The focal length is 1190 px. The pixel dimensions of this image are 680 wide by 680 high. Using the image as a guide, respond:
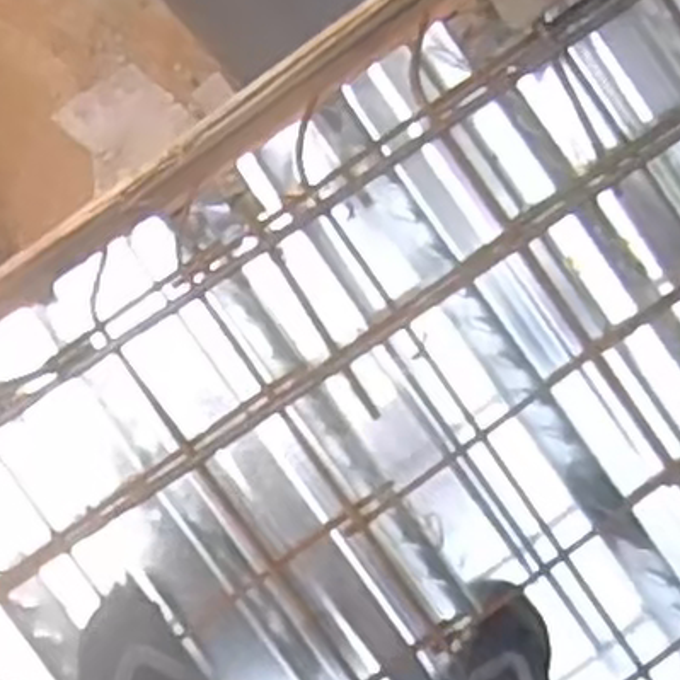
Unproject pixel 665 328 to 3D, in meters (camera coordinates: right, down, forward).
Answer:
(0.341, -0.013, 1.249)

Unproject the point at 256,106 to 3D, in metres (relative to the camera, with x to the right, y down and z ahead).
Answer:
(-0.081, -0.226, 1.148)

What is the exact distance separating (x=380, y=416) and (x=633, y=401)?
0.856 feet

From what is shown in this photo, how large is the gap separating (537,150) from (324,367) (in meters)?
0.31

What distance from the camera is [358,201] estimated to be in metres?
1.26

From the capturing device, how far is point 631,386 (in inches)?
48.37

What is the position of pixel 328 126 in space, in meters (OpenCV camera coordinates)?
(-0.012, -0.224, 1.248)

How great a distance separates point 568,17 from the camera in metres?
1.19

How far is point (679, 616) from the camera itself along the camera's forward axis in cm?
128.2

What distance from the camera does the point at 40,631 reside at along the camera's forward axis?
1.21 meters

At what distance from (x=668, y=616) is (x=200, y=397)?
55.3 centimetres

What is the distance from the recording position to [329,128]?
124.9 centimetres

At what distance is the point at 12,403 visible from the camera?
115.4 cm

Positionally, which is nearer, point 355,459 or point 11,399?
point 11,399

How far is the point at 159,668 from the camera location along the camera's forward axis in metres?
1.15

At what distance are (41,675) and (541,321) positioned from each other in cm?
60.8

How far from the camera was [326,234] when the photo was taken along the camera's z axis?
3.956 feet

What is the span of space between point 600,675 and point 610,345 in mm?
358

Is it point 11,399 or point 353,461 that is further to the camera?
point 353,461

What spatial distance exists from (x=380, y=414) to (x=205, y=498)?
0.654 feet
